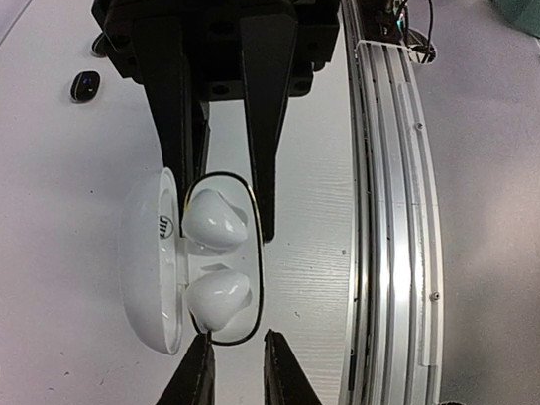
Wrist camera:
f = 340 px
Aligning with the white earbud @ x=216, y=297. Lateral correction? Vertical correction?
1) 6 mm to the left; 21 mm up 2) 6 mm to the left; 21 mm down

1

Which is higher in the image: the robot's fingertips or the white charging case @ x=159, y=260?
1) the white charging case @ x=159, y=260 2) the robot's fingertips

1

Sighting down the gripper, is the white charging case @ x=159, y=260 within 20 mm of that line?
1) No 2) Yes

1

